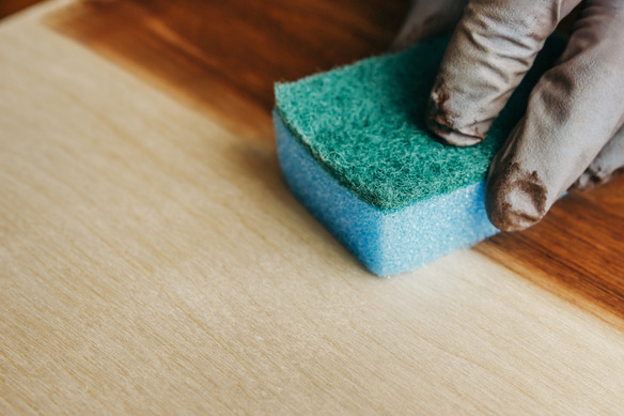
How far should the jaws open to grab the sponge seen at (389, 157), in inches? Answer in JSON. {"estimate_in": 2.5}
